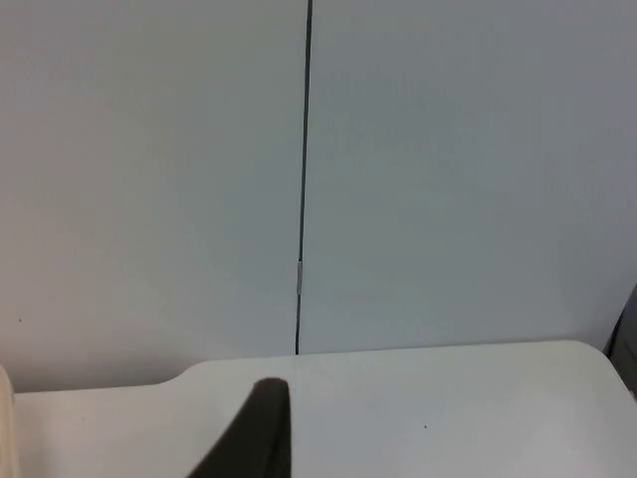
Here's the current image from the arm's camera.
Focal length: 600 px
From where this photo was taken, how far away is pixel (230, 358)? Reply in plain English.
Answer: Its depth is about 73.9 centimetres.
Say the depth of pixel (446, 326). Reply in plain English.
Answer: Close to 75.2 centimetres.
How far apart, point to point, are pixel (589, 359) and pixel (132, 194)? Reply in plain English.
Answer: They're about 58.6 centimetres apart.
